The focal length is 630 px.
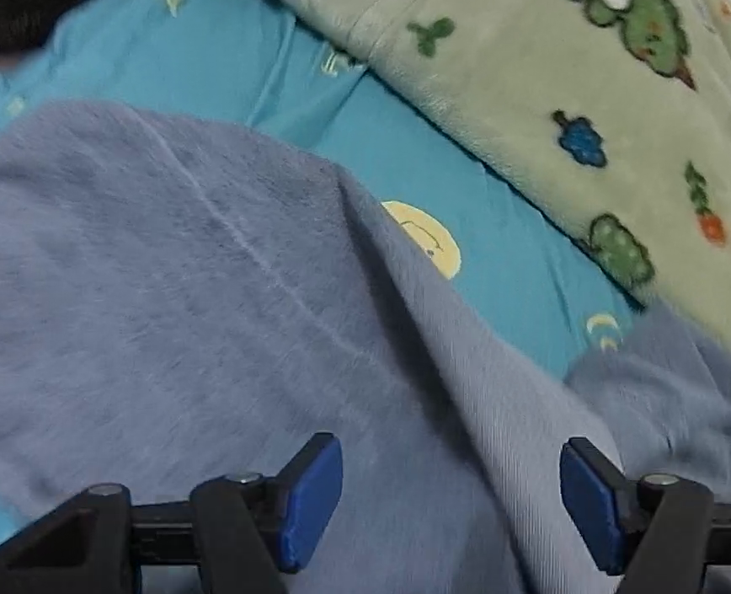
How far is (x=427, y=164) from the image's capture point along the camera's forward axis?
1.540ft

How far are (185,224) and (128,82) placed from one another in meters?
0.164

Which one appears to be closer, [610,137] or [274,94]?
[274,94]

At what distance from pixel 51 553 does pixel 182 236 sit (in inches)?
8.07

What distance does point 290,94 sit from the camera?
17.48 inches

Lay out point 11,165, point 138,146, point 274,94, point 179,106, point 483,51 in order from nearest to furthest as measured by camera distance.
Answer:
point 11,165 → point 138,146 → point 179,106 → point 274,94 → point 483,51

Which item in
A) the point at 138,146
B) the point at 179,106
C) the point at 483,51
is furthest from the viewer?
the point at 483,51

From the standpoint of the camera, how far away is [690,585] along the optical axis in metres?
0.063

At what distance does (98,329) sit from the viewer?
0.232 m

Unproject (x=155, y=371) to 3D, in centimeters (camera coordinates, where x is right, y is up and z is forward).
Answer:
(-8.3, -2.9, 23.6)

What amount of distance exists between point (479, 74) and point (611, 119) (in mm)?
128

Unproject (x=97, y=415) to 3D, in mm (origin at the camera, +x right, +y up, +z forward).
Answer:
(-99, -42, 213)

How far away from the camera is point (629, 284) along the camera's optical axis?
0.492m

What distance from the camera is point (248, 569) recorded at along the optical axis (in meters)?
0.076

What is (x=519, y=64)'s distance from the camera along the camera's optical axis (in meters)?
0.493

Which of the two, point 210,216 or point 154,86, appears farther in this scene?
point 154,86

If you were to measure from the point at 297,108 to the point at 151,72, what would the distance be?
10.7 centimetres

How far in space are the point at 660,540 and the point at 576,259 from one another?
0.430 meters

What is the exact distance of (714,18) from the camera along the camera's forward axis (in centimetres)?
79.8

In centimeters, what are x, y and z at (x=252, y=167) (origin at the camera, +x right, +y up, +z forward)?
(-5.6, 6.3, 29.9)

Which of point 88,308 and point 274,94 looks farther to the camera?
point 274,94

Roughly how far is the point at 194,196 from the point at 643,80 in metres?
0.442

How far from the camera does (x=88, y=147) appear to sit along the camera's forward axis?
260 mm
